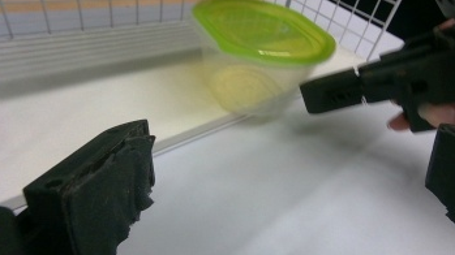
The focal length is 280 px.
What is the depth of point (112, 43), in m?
0.254
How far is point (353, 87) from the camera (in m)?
0.193
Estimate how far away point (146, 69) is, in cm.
23.7
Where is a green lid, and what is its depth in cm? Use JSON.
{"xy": [258, 30], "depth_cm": 23.6}
